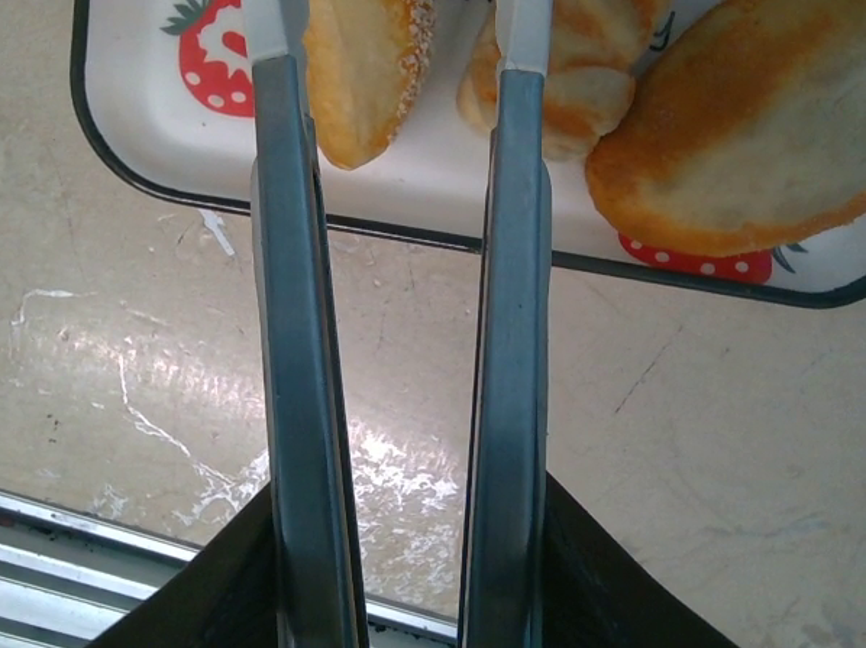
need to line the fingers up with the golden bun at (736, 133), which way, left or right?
Right, no doubt.
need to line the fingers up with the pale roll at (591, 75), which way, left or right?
Right, no doubt.
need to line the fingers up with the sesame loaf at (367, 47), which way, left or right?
Left, no doubt.
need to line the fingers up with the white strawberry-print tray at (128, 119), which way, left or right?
Left, no doubt.
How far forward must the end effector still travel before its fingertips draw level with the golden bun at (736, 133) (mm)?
127 millimetres.
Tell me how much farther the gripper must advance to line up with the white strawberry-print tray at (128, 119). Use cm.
16.1 centimetres along the approach axis.
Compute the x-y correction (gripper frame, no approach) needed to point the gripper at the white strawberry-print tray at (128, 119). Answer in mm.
Shift 113 millimetres to the left and 34 millimetres up.
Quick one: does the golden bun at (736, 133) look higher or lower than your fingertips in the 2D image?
The golden bun at (736, 133) is higher in the 2D image.
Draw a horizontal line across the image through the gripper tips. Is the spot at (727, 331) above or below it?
In the image, the spot at (727, 331) is above the gripper tips.
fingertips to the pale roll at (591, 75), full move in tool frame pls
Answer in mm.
Using the gripper's own axes, the move from the fingertips to the pale roll at (591, 75) is 61 millimetres to the right, 53 millimetres up and 140 millimetres forward.
